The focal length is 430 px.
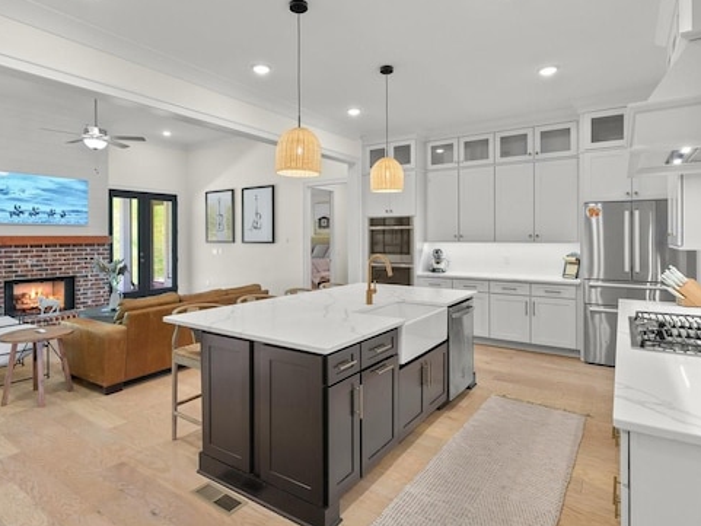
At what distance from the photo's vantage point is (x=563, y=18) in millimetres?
2971

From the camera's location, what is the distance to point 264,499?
232 centimetres

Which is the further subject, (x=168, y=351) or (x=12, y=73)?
(x=168, y=351)

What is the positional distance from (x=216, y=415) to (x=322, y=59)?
9.42 ft

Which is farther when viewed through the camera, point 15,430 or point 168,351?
point 168,351

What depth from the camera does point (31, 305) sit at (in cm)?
595

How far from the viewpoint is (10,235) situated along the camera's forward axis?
5732 millimetres

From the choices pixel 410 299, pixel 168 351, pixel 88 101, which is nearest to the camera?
pixel 410 299

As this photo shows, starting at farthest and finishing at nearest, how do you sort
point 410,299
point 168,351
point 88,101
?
1. point 88,101
2. point 168,351
3. point 410,299

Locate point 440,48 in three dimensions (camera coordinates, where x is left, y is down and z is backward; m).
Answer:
(-0.72, -1.72, -3.42)

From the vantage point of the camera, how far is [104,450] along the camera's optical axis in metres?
2.83

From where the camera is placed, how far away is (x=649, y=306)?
3.01 metres

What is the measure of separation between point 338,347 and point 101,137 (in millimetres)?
4569

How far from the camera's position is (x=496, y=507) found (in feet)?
7.71

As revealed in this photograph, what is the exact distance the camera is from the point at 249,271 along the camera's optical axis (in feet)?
25.9

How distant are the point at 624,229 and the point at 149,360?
5.00 metres

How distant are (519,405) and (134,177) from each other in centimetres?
713

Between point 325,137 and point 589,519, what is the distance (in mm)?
4687

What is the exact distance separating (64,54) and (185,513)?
3025mm

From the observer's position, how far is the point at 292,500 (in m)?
2.22

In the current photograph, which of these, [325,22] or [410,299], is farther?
[410,299]

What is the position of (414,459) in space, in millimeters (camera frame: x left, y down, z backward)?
(-401, 1243, -2826)

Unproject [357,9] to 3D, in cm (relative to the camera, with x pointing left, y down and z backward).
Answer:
(-5, -168, -279)
